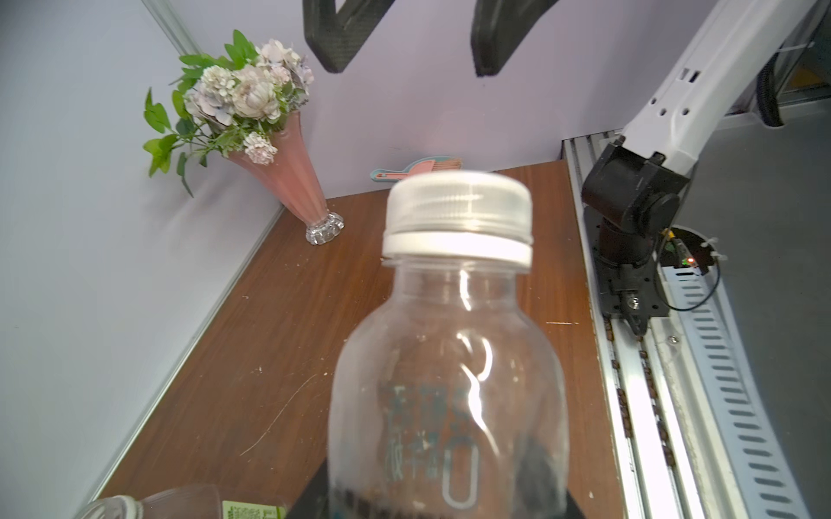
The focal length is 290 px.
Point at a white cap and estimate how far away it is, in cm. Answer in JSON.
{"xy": [454, 213], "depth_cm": 6.1}
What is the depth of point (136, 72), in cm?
50.7
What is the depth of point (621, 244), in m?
0.363
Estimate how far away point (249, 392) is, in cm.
46.8
